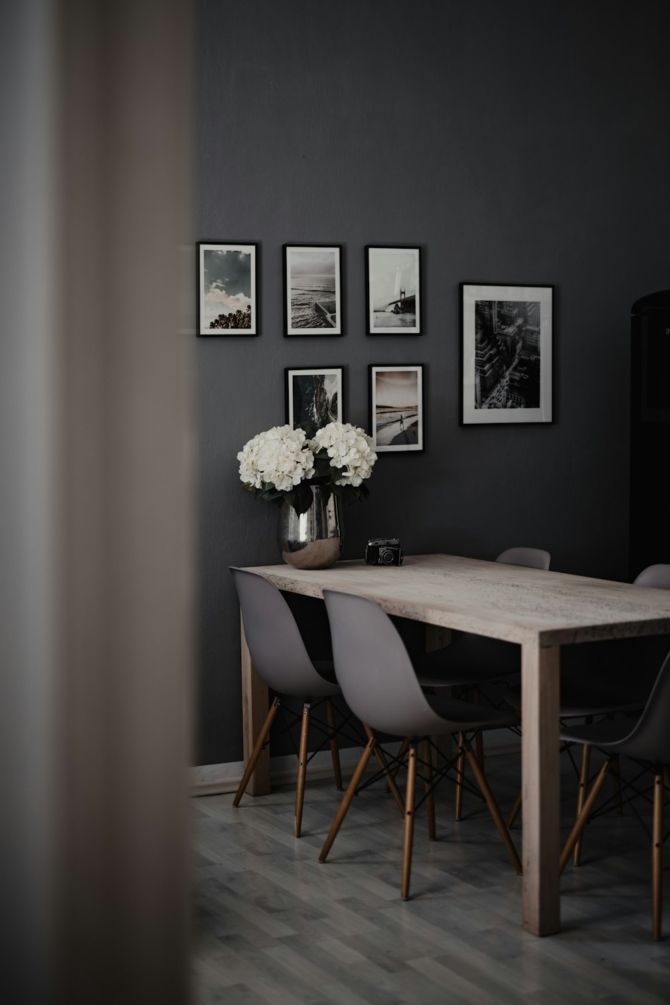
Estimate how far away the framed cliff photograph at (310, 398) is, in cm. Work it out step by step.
Edges: (310, 368), (310, 438)
Physical size ~ 28.6 cm
Apparent size = 438 - 368 = 70 px
Focal length ~ 1080 px
Distance = focal length * physical size / apparent size = 1080 * 28.6 / 70 = 441.3 cm
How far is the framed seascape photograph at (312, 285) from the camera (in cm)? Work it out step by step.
Edges: (312, 244), (313, 336)
Physical size ~ 37.0 cm
Apparent size = sqrt((313 - 312)**2 + (336 - 244)**2) = 92 px
Distance = focal length * physical size / apparent size = 1080 * 37.0 / 92 = 434.3 cm
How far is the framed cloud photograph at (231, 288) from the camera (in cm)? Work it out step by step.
Edges: (227, 241), (227, 336)
Physical size ~ 36.8 cm
Apparent size = 336 - 241 = 95 px
Distance = focal length * physical size / apparent size = 1080 * 36.8 / 95 = 418.4 cm
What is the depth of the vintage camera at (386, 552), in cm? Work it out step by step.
Edges: (365, 553), (402, 553)
Physical size ~ 14.4 cm
Apparent size = 402 - 365 = 37 px
Distance = focal length * physical size / apparent size = 1080 * 14.4 / 37 = 420.3 cm
